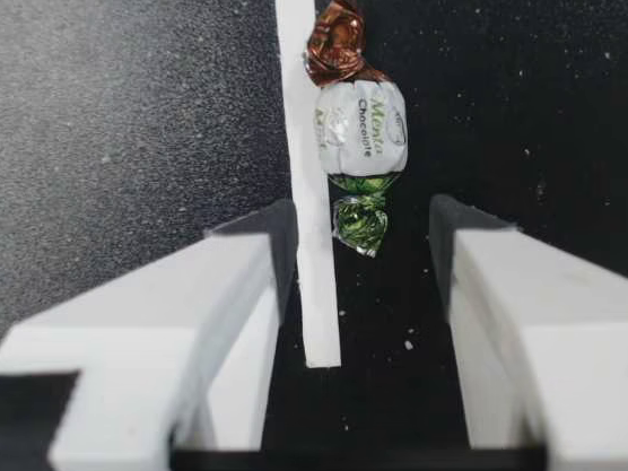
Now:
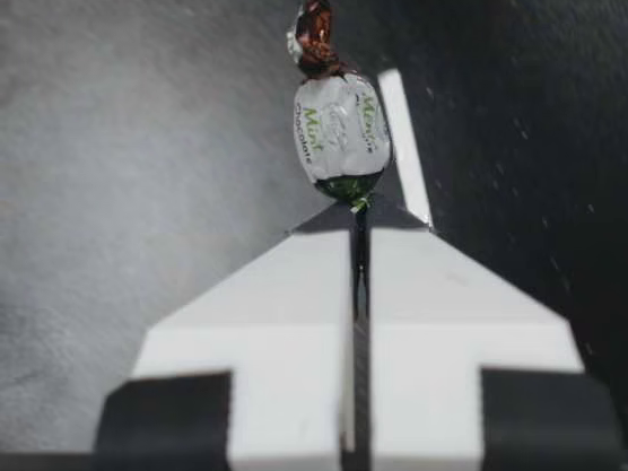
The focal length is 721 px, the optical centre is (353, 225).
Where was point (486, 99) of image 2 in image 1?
out of view
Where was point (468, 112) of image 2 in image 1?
out of view
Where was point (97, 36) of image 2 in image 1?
out of view
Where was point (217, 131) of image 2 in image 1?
out of view
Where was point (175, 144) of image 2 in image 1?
out of view
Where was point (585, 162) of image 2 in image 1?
[617, 3]
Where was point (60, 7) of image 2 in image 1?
out of view
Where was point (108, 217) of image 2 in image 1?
out of view
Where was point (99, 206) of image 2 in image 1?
out of view
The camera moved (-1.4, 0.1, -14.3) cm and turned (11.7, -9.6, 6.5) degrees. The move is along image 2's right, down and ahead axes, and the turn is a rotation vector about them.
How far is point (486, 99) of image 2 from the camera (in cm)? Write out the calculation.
In image 1: out of view, so can't triangulate
Depth by eye ≈ 31.3 cm
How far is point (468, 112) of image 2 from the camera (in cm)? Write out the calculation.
In image 1: out of view, so can't triangulate
Depth by eye ≈ 31.4 cm
